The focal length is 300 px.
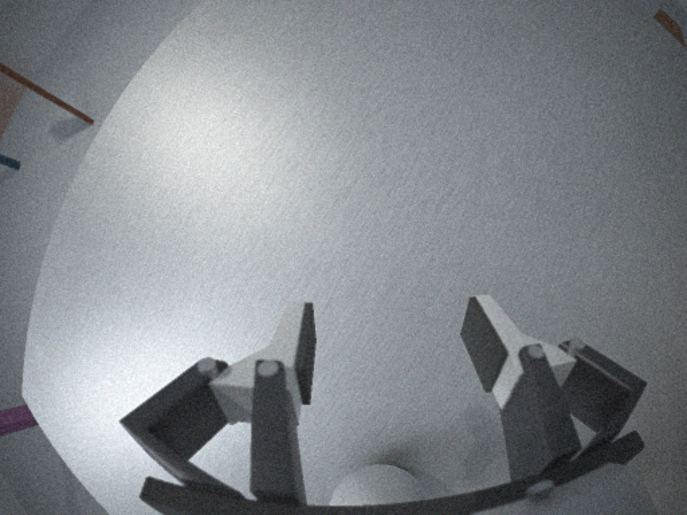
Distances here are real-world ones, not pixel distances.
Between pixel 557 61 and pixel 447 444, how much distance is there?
1.195 ft

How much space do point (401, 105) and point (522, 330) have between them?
19.5 centimetres

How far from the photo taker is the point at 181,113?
245 millimetres

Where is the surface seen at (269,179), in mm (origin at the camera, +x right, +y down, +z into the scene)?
(-58, -61, 223)

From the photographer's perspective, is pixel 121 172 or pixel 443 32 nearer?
pixel 443 32

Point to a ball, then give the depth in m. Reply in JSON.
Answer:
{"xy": [377, 487], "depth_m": 0.145}

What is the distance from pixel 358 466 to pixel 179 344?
0.175m

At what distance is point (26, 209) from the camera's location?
4.300ft

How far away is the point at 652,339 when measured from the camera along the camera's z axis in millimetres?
166

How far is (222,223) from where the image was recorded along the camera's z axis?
0.737 feet

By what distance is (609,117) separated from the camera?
19.1 centimetres

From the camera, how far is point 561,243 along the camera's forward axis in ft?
0.622

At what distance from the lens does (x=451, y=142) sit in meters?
0.208

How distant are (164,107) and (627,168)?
46.4cm

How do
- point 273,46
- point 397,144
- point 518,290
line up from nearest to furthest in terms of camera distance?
point 518,290 < point 397,144 < point 273,46

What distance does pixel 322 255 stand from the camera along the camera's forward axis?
0.695ft

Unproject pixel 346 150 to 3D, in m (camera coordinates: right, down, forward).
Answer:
(0.003, -0.080, 0.218)

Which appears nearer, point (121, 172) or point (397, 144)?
point (397, 144)
